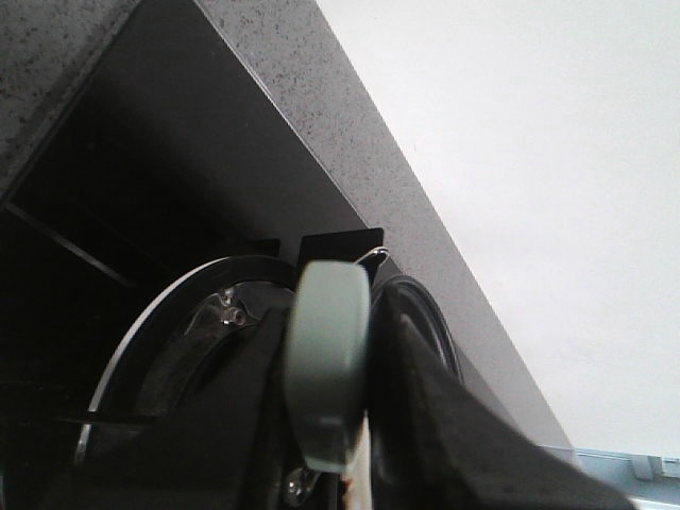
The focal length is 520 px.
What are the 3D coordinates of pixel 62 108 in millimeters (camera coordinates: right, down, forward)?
(-101, -45, 191)

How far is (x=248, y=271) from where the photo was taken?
24.5cm

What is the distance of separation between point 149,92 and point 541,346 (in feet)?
2.19

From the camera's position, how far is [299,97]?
1.064 ft

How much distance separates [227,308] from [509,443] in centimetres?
18.1

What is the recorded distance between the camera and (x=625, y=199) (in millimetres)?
437

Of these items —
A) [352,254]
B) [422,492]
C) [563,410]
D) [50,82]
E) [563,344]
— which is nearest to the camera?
[422,492]

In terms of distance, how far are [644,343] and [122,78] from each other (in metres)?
0.67

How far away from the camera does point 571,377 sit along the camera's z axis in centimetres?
80.6

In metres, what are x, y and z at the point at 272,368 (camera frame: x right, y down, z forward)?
(-0.012, 0.023, 0.089)

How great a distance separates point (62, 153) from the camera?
18.7 centimetres

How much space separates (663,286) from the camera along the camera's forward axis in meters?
0.53

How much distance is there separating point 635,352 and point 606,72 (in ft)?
1.55

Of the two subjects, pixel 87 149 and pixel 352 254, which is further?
pixel 352 254

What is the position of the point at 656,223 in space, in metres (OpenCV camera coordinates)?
(0.272, -0.007, 0.453)

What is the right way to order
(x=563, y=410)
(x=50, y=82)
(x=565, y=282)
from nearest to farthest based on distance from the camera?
(x=50, y=82) < (x=565, y=282) < (x=563, y=410)

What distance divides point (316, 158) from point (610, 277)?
0.38m

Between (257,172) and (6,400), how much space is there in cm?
15.6

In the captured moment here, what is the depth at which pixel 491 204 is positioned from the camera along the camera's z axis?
19.23 inches

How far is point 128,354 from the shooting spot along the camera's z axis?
0.19m

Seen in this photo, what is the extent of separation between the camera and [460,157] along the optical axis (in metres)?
0.44

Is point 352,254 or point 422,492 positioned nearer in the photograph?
point 422,492

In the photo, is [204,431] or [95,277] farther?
[95,277]
